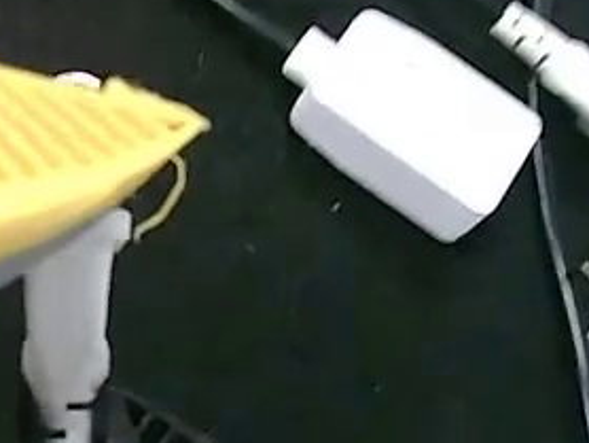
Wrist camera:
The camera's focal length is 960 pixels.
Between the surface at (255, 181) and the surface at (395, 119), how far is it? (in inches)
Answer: 1.3
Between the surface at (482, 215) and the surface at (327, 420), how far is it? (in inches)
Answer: 2.2
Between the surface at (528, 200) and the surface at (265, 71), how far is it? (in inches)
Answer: 2.8
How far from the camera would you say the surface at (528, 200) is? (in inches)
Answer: 9.6
